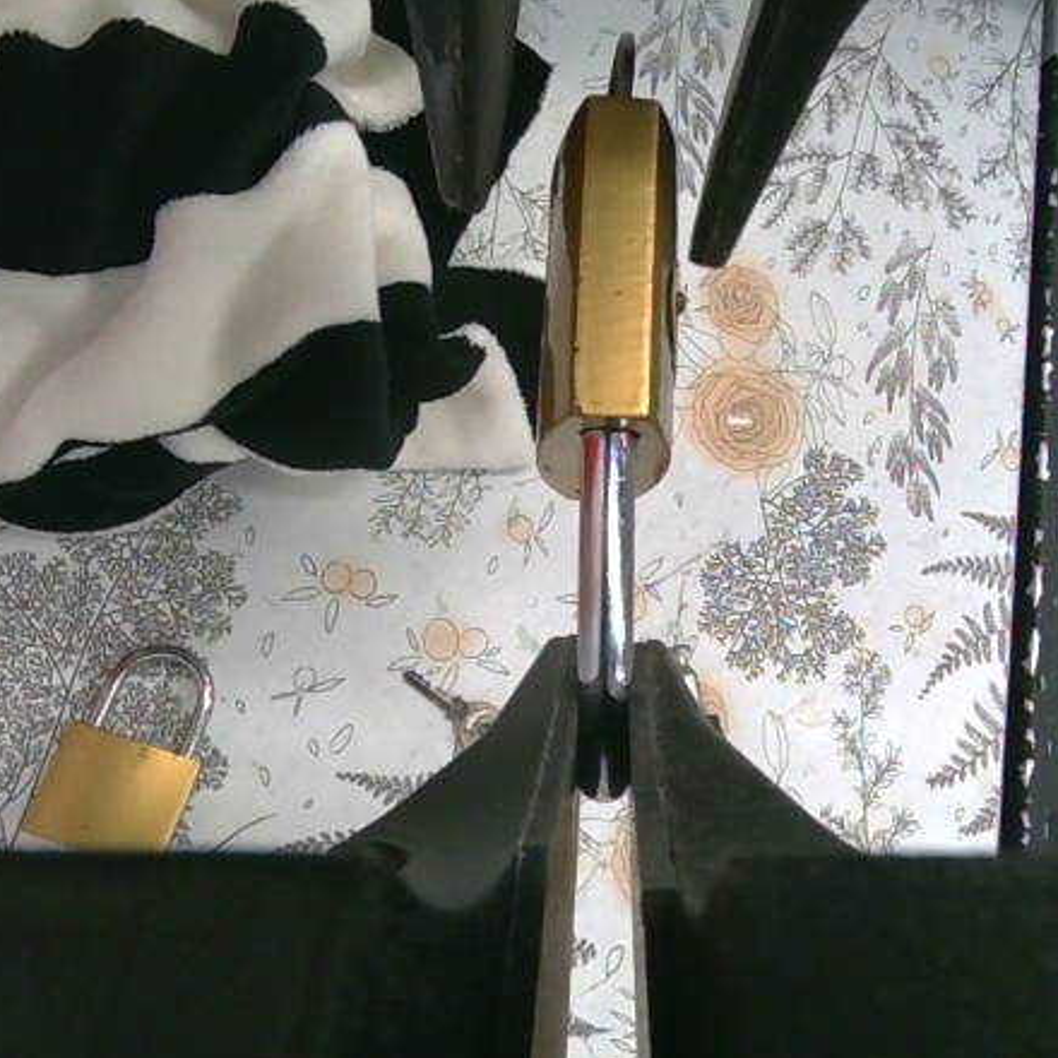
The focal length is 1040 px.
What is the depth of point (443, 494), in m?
0.33
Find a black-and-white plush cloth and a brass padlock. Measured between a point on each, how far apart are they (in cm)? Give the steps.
Black-and-white plush cloth: at (27, 224), depth ≈ 23.0 cm
Brass padlock: at (111, 801), depth ≈ 27.6 cm
Gap across the image ≈ 14.2 cm
Depth gap = 27.6 − 23.0 = 4.6 cm
Distance = √(gap across the image² + depth gap²) = √(14.2² + 4.6²) = 14.9 cm
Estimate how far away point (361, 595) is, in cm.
31.5
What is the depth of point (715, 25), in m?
0.39
